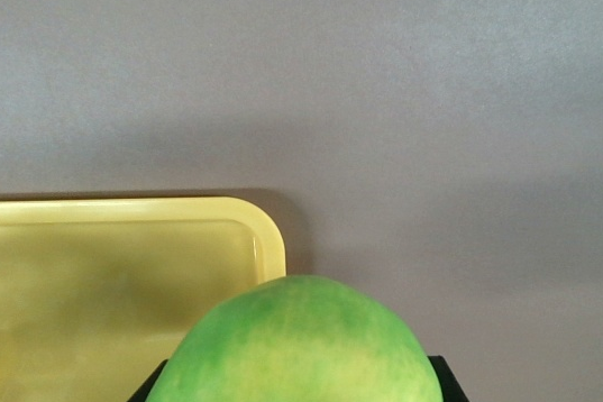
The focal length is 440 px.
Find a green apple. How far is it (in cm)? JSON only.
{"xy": [301, 378], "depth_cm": 10.0}
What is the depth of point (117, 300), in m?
0.31
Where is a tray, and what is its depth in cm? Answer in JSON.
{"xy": [89, 289], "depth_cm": 30.9}
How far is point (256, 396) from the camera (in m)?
0.10
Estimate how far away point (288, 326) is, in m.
0.11
